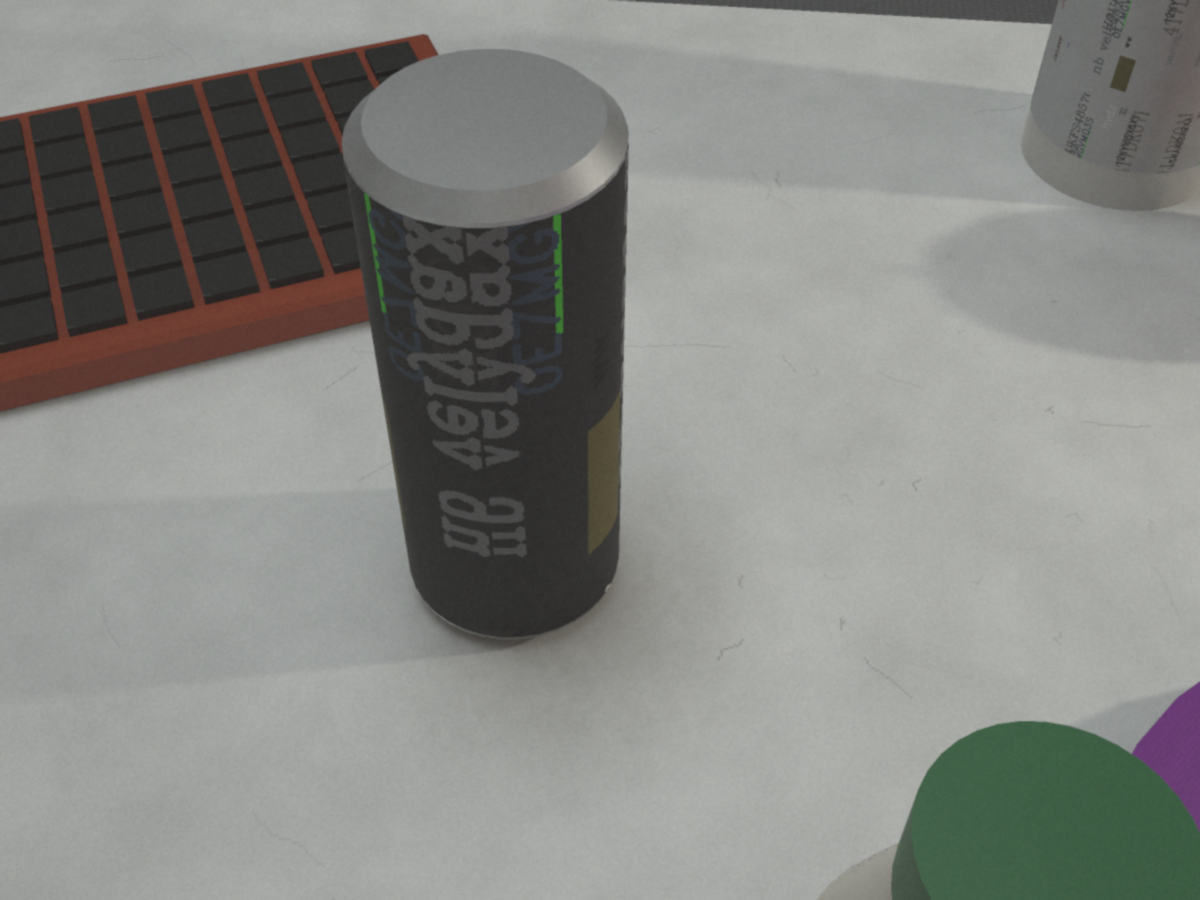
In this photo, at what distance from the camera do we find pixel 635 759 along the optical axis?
0.312m

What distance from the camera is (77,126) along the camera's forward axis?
0.448 metres

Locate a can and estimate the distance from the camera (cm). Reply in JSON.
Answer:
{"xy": [498, 328], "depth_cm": 25.4}

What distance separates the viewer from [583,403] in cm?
27.9

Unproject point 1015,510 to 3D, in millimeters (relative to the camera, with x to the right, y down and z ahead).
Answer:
(110, 16, 362)

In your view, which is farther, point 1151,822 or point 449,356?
point 449,356

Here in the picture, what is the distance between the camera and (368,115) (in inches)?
9.86

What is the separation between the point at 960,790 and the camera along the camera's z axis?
0.472 ft

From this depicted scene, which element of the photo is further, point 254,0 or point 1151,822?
point 254,0

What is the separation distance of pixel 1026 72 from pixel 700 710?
0.302 meters

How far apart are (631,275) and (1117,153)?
160 mm

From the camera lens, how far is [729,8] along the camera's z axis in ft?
1.747

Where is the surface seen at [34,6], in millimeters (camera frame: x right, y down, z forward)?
(-220, -172, 531)

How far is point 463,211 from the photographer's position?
23.6 cm

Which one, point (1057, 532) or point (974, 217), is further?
point (974, 217)

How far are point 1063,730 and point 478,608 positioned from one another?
0.622 ft

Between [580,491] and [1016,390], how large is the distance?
15.8cm

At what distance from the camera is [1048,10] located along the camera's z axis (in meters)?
1.714
